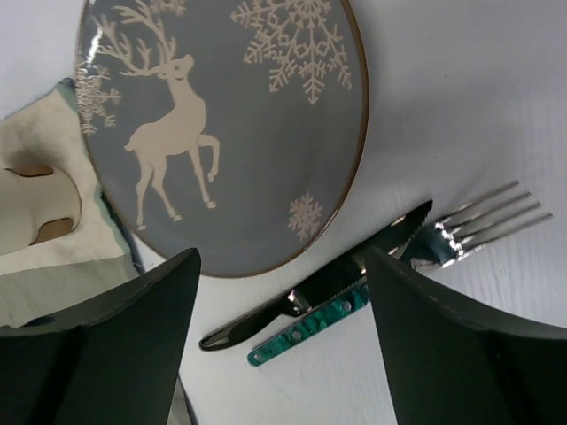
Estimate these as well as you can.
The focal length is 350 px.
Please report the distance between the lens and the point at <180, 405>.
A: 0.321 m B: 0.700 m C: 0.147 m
A
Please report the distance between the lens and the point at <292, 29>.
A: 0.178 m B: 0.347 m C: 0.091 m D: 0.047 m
A
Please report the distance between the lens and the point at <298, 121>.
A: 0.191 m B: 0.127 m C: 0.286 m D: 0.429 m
A
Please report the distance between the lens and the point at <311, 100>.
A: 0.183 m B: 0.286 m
A
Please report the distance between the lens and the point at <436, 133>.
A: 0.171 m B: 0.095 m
A
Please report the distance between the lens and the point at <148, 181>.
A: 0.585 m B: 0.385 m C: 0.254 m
C
